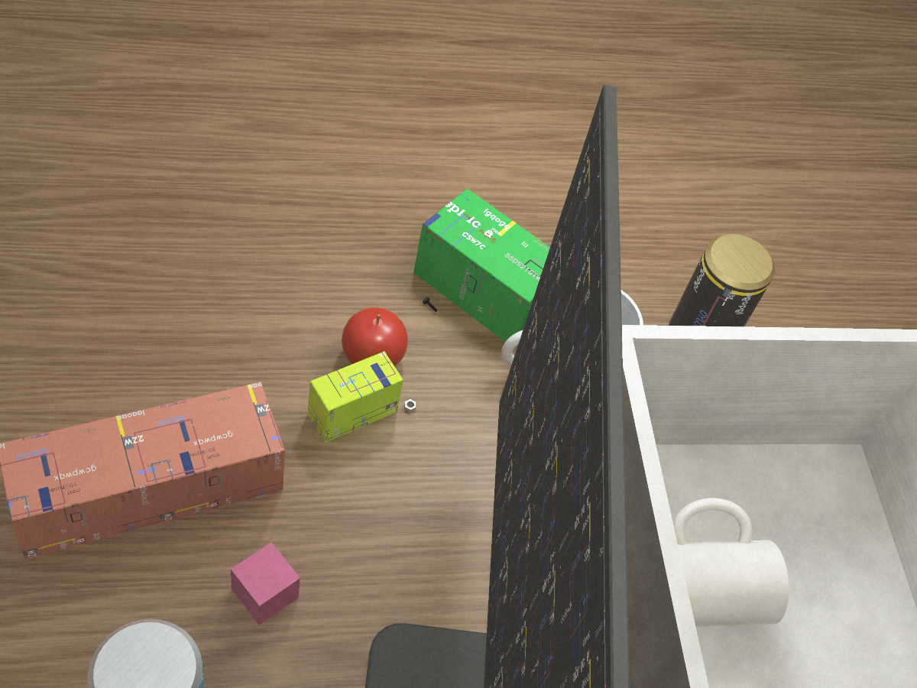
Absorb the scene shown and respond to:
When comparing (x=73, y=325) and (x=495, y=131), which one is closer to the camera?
(x=73, y=325)

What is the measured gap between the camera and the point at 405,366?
1064 mm

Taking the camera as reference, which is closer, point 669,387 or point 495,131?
point 669,387

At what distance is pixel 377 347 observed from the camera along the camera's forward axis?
39.90 inches

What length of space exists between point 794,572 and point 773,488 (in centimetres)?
8.2

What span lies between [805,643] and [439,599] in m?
0.311

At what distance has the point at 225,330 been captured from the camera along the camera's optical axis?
1.058m

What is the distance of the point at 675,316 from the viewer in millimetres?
1111

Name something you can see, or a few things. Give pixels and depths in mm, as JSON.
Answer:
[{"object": "can", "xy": [725, 283], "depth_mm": 1026}]

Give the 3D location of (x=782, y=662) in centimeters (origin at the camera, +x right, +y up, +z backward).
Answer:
(26.8, -26.4, -94.4)

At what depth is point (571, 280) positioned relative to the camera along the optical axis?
0.688 m

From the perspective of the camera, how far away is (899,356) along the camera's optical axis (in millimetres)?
965

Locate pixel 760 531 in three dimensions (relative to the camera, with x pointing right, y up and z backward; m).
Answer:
(0.269, -0.167, -1.014)

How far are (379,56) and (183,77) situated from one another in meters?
0.223

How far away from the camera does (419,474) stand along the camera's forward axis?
39.36 inches

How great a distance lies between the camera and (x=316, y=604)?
0.916 m

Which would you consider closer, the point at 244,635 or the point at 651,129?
the point at 244,635

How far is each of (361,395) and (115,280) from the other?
27.8 cm
